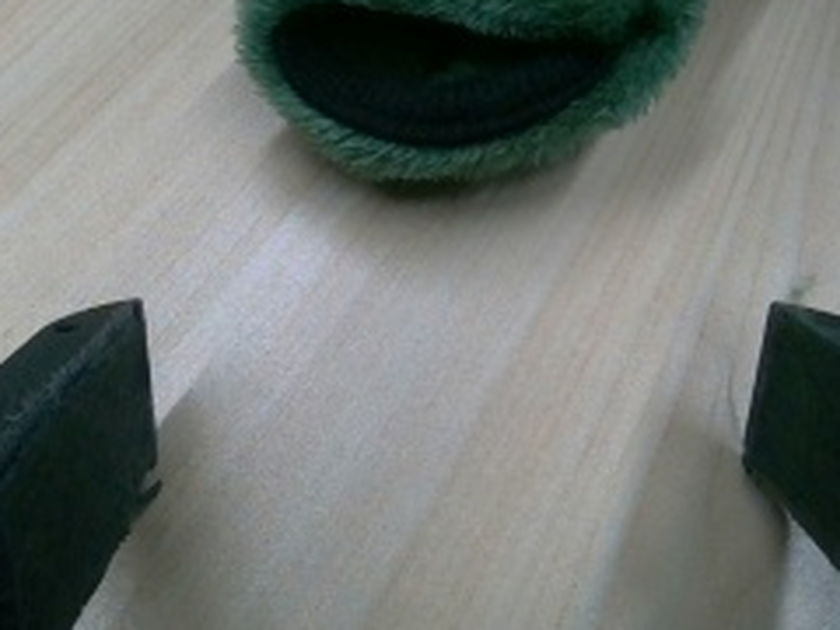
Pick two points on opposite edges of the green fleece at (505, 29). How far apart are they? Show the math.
Physical size ≈ 6.6 cm
Edge pixels: (239, 29), (694, 29)
Size in the image = 694 − 239 = 455 px
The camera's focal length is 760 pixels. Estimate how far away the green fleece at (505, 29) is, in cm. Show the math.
Distance from the camera = focal length × physical size ÷ size in the image = 760 × 6.6 ÷ 455 = 11.0 cm
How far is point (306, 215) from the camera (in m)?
0.121
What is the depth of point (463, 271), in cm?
11.7
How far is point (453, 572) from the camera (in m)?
0.096
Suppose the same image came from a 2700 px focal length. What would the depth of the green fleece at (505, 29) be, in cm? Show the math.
Distance from the camera = focal length × physical size ÷ size in the image = 2700 × 6.6 ÷ 455 = 39.2 cm
